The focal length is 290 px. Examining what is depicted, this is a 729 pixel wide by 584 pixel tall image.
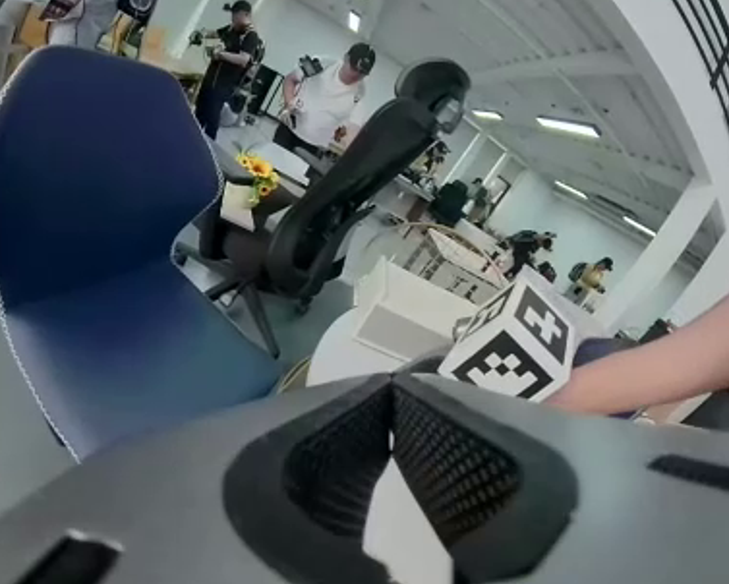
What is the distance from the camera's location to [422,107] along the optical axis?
0.553 m

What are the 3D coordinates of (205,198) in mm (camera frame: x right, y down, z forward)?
(-338, -186, 558)

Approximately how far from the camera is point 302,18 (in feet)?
12.026

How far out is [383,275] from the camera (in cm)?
42.7

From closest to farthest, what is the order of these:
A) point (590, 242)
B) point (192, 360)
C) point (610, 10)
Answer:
point (192, 360) < point (610, 10) < point (590, 242)

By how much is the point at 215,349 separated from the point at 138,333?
14.6 cm

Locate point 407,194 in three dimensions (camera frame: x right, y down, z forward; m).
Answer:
(0.630, -1.452, 4.143)

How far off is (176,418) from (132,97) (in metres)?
0.513

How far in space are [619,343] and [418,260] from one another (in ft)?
4.473

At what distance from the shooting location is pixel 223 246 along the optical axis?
80.6 centimetres

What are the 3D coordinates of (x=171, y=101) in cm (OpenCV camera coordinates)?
(-36.3, -32.6, 40.9)

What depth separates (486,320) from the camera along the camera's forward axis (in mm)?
204

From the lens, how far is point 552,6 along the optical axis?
53.92 inches

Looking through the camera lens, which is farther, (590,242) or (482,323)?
(590,242)

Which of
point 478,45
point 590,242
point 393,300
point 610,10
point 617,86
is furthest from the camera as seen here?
point 590,242

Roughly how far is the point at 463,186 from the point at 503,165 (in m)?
0.794

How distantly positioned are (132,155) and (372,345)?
495 millimetres

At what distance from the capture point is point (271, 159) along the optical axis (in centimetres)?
139.4

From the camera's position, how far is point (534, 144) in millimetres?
3665

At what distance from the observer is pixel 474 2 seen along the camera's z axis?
6.411 ft

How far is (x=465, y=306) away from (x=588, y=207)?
16.623 ft

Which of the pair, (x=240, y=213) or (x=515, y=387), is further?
(x=240, y=213)
